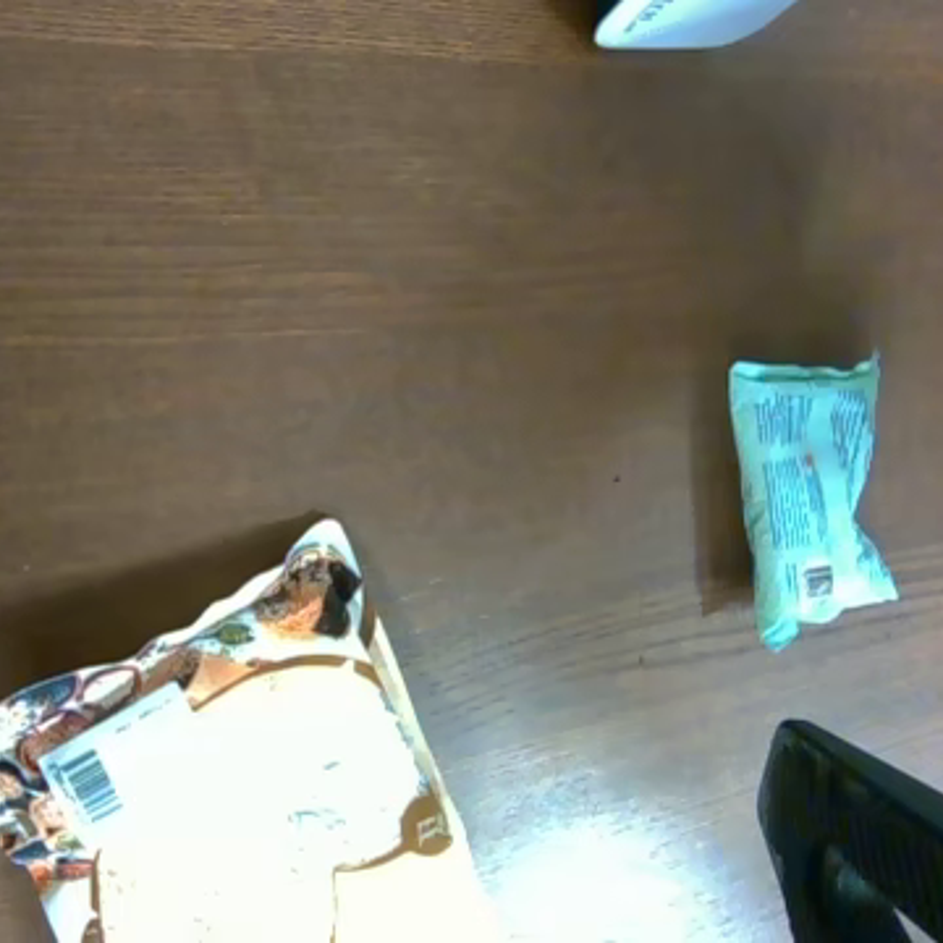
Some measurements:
Which side of the image is free of the crinkled snack packet at <802, 407>, left or right? -> left
When the gripper slides sideways to push the crinkled snack packet at <802, 407>, which side of the gripper leads, right or left, from the camera's view? -> right
